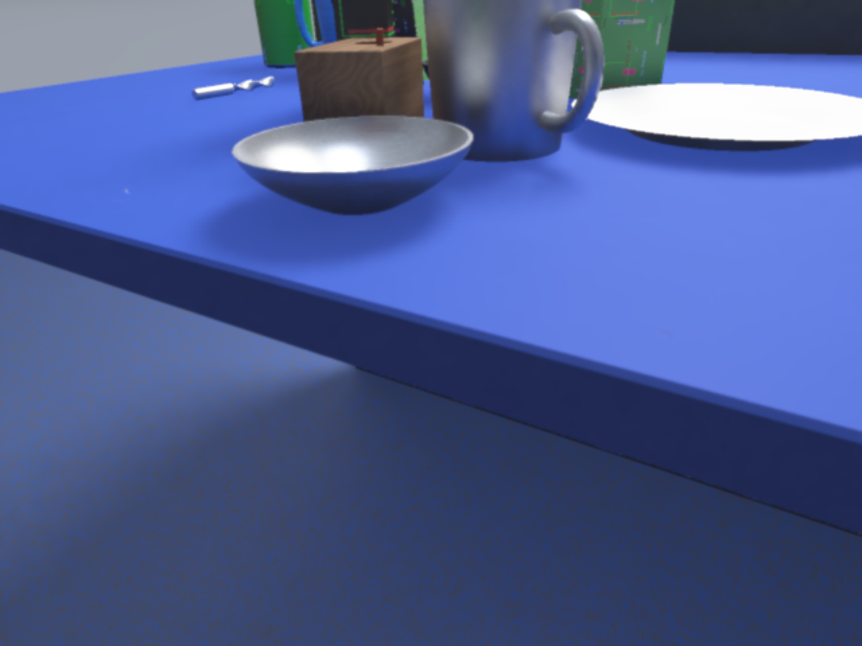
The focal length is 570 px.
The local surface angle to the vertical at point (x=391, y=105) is 0°.
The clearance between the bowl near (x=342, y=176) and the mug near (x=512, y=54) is 33 mm.
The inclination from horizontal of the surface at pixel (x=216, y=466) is 0°.
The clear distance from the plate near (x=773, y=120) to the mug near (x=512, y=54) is 15 mm.
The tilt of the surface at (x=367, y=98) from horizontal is 90°.
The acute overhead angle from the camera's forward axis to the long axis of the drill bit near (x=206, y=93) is 40°.
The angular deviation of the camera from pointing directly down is 60°.
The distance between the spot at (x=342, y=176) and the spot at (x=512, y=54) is 143 mm.
